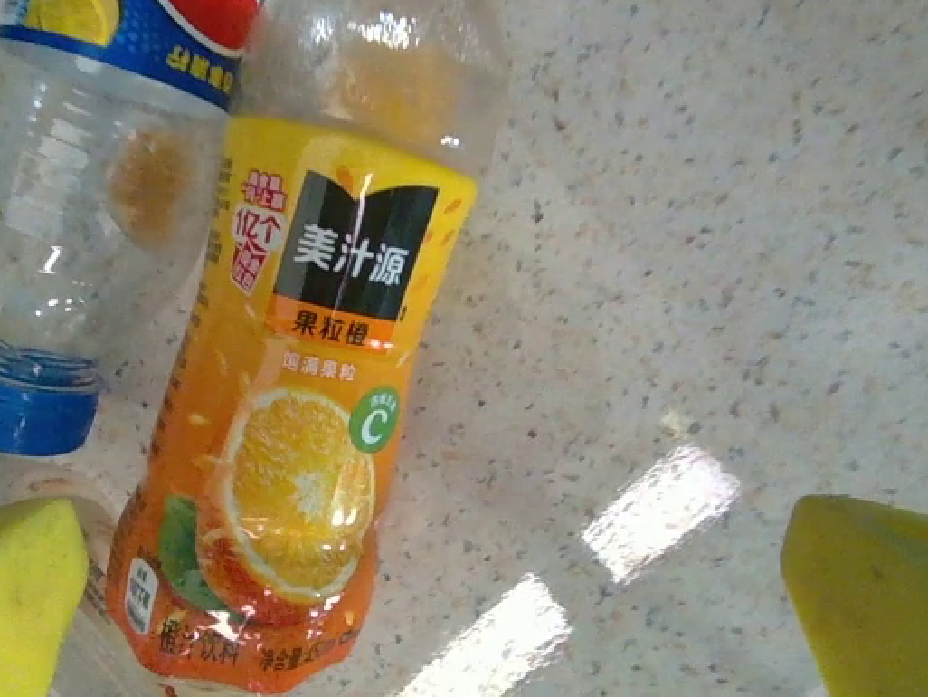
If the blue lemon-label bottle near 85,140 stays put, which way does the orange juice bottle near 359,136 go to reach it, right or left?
left
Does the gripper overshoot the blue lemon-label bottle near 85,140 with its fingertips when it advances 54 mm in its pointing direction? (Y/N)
N
